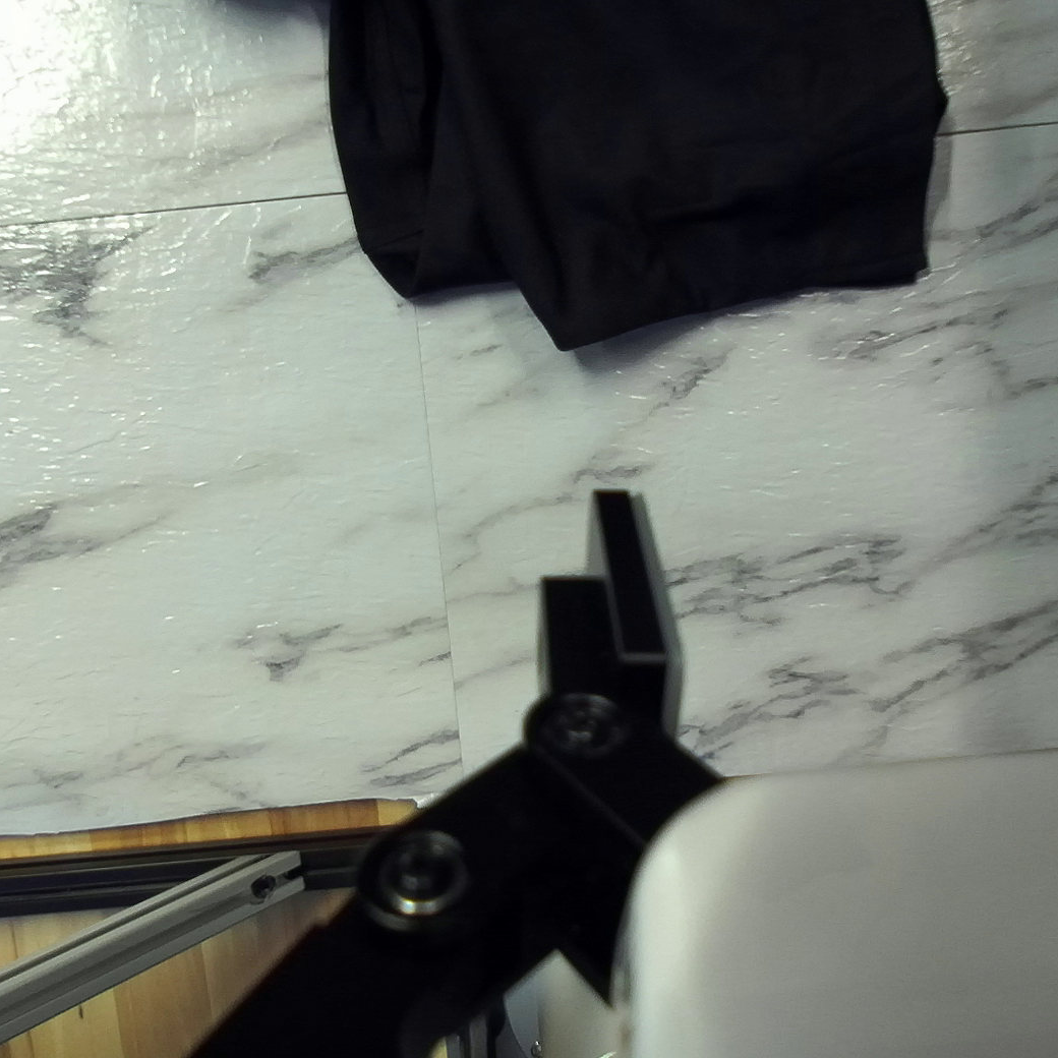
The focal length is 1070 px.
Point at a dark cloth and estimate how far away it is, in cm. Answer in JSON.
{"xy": [638, 125], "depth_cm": 44.9}
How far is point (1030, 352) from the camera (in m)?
0.467
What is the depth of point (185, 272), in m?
0.459
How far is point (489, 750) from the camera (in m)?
0.493
